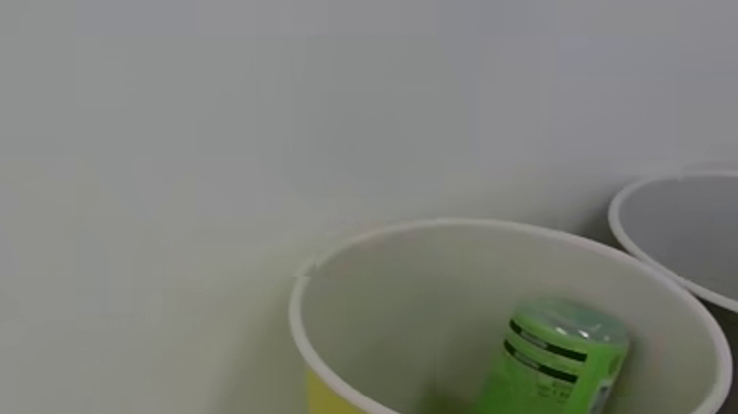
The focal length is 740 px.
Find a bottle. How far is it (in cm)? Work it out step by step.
Position in the image: (550, 371)
Endpoints: (498, 356), (605, 403)
Span in pixels = sqrt((605 - 498)**2 + (403 - 356)**2) = 117 px
Actual span ~ 6.3 cm
Depth = focal length * actual span / span in pixels = 740 * 6.3 / 117 = 39.8 cm
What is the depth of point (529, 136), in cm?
46.5
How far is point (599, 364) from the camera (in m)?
0.398
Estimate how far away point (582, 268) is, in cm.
43.5
